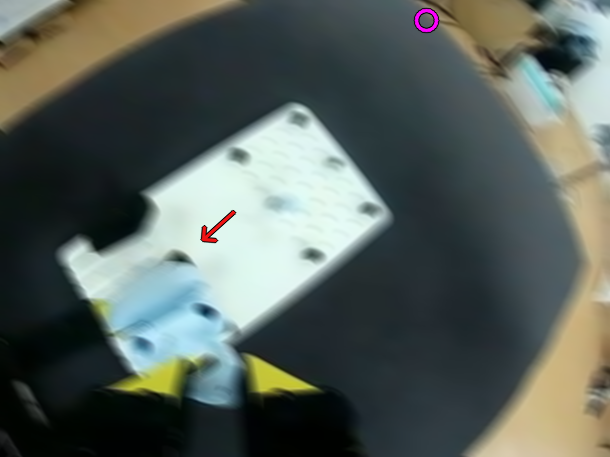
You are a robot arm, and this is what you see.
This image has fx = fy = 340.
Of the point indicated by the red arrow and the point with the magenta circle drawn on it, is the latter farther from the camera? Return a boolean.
true

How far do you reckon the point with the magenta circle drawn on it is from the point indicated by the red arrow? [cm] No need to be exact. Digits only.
52

